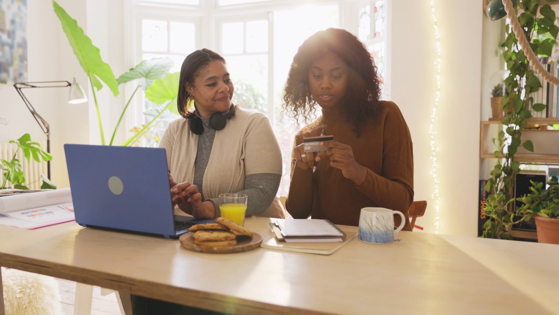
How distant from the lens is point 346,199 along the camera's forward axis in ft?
5.33

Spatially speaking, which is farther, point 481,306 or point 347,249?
point 347,249

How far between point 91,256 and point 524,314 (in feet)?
3.02

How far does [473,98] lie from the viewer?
294 centimetres

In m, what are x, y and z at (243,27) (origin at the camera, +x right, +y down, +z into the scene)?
(-0.38, -1.36, 4.48)

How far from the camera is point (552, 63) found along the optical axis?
2574 millimetres

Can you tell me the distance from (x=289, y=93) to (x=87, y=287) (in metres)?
1.36

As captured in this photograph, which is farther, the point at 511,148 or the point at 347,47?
the point at 511,148

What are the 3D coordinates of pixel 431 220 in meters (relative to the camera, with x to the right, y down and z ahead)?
(1.12, 0.46, 3.13)

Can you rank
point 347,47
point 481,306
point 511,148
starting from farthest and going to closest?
1. point 511,148
2. point 347,47
3. point 481,306

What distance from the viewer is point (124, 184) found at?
1152 millimetres

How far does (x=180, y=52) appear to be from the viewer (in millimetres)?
4598

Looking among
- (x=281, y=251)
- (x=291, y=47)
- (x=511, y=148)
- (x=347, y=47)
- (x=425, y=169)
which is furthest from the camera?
(x=291, y=47)

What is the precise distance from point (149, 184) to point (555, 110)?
2572 mm

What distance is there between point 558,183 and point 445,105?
2.87 ft

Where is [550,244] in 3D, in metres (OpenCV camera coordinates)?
(0.71, 0.23, 1.12)

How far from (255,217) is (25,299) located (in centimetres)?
132

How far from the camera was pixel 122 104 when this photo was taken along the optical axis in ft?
15.1

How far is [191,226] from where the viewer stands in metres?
1.29

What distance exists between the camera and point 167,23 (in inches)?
180

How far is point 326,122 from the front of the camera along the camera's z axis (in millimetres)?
1739

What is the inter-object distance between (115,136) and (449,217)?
341 cm

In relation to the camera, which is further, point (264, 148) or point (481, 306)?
point (264, 148)
